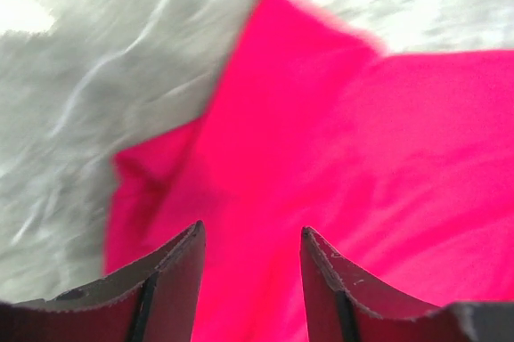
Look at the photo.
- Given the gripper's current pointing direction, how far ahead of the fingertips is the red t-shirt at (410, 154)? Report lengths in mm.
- Something like 146 millimetres.
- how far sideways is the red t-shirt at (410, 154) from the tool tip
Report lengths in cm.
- Roughly 13.4 centimetres right.
